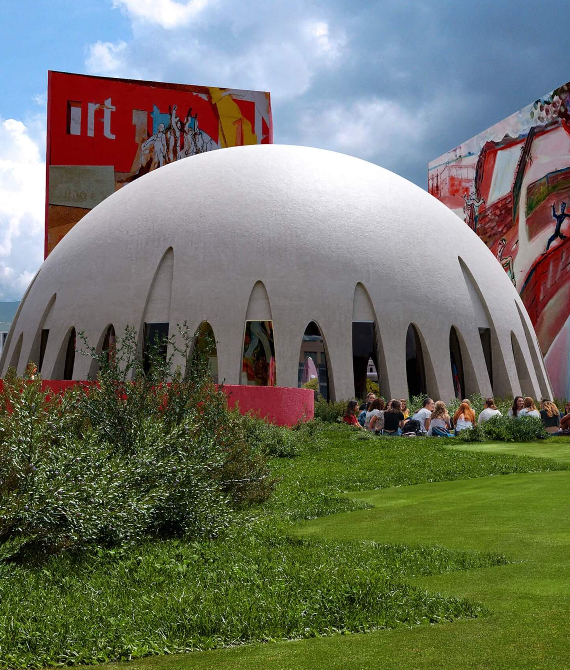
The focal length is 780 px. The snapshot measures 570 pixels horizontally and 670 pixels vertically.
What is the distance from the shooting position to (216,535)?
844cm

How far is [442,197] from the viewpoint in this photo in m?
59.8

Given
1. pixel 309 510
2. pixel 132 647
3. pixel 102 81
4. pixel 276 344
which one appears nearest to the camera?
pixel 132 647

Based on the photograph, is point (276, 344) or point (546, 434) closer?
point (546, 434)

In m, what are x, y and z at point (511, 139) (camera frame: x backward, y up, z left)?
(-51.51, 13.00, -15.01)

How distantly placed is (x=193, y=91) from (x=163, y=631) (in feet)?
176

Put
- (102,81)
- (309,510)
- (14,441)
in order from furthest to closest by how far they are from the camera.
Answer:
(102,81)
(309,510)
(14,441)

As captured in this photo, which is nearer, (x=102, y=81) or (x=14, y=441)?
(x=14, y=441)

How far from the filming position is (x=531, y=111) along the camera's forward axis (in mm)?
49277

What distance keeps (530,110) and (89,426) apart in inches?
1843

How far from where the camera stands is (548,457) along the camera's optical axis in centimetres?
1535

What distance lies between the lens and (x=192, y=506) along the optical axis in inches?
338

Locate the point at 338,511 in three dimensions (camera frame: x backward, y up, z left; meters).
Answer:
(-10.02, -2.27, -0.69)

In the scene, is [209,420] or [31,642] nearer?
[31,642]

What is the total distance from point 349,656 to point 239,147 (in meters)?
26.2

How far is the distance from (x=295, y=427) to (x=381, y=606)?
43.3ft

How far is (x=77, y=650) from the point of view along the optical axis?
4.83 meters

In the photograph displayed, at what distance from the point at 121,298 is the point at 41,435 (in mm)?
17473

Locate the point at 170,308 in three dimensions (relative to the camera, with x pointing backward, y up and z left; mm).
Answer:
(-24126, 828, 3551)

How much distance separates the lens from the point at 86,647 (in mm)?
4875

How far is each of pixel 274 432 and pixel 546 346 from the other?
35.2 metres

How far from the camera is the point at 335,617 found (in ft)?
17.8

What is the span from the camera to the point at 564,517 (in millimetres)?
8568
